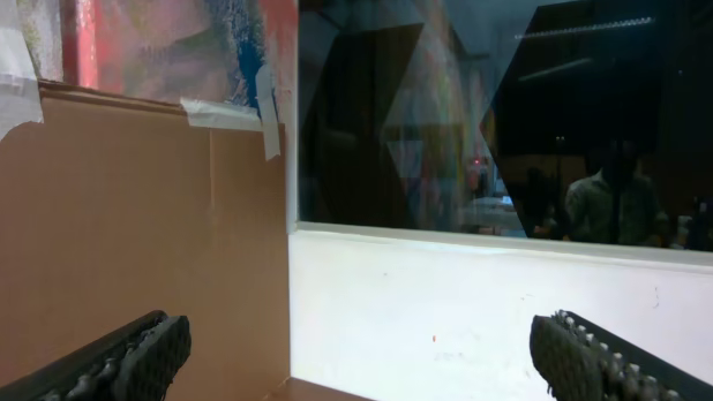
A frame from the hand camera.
Going straight from pixel 498,335 to the cardboard panel at 128,234 covers 65 cm.
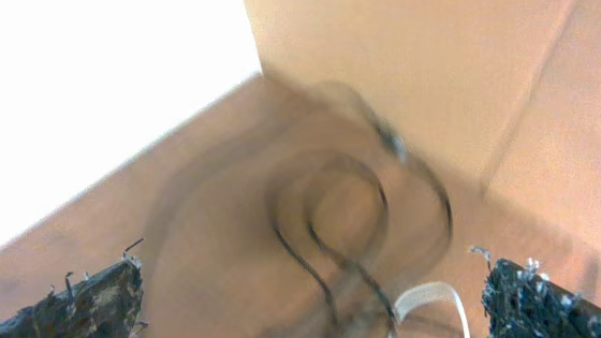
Going straight from pixel 179,173 to pixel 217,248 covers 13 cm.
